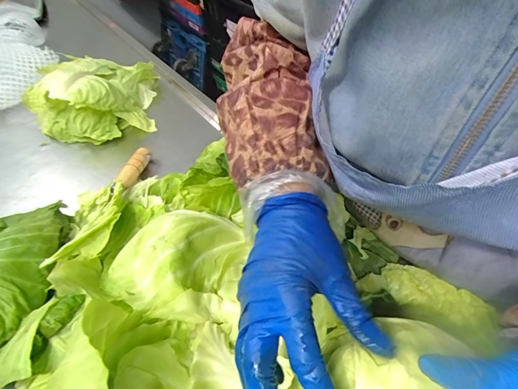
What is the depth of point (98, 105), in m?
0.53
